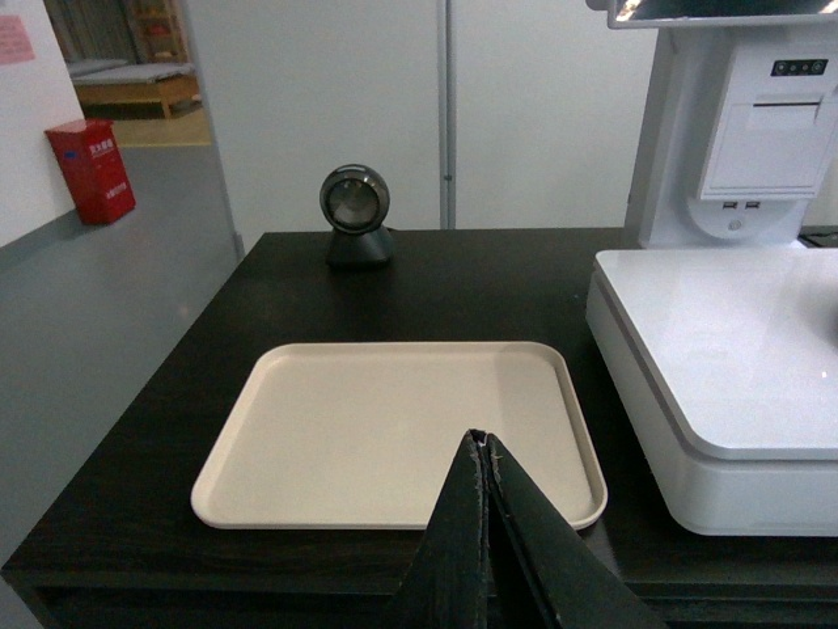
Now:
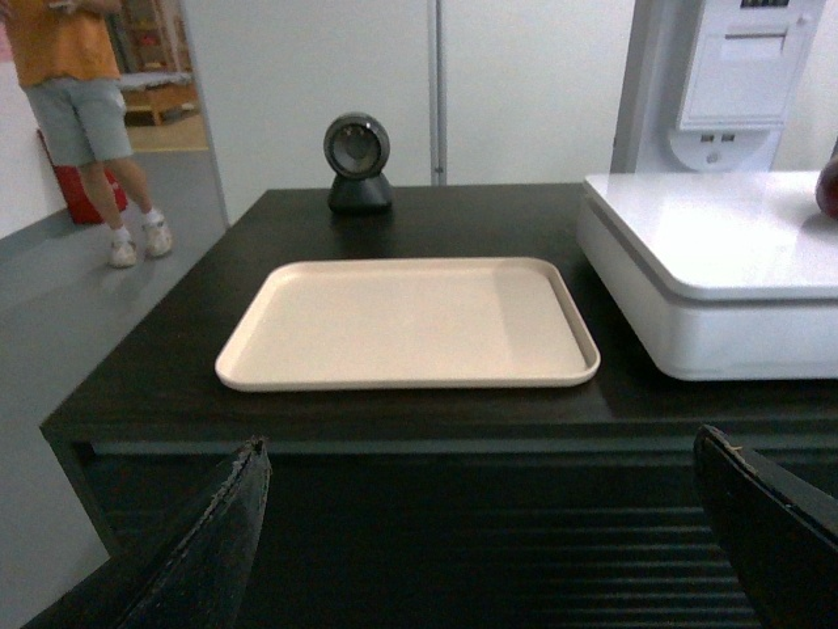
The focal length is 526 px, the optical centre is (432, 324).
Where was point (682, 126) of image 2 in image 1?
[703, 196]
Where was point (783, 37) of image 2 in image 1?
[817, 105]
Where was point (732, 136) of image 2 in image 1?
[757, 204]
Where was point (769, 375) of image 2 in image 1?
[796, 533]
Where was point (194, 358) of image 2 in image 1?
[173, 473]
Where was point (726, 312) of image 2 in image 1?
[749, 472]
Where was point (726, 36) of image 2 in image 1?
[754, 104]
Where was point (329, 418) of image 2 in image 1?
[311, 568]
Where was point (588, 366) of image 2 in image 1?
[594, 502]
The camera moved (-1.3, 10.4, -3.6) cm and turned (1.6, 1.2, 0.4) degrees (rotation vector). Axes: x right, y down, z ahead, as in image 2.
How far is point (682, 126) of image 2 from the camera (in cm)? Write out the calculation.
Match in image 1: (703, 196)
Lens distortion: small
Corrected for the turn = (703, 196) rotated by (-1.6, -1.2, -0.4) degrees = (687, 211)
Disparity in y = 211 - 126 = 85 px
Pixels from centre = 211 - 324 = -113 px
Depth = (focal length * move down - pixels from centre * move ahead) / disparity = (526 * 10.4 - (-113) * (-3.6)) / 85 = (5470.4 - 406.8) / 85 = 5063.6 / 85 = 59.6 cm
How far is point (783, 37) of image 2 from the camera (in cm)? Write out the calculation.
Match in image 1: (817, 105)
Lens distortion: small
Corrected for the turn = (817, 105) rotated by (-1.6, -1.2, -0.4) degrees = (795, 123)
Disparity in y = 123 - 37 = 86 px
Pixels from centre = 123 - 324 = -201 px
Depth = (focal length * move down - pixels from centre * move ahead) / disparity = (526 * 10.4 - (-201) * (-3.6)) / 86 = (5470.4 - 723.6) / 86 = 4746.8 / 86 = 55.2 cm
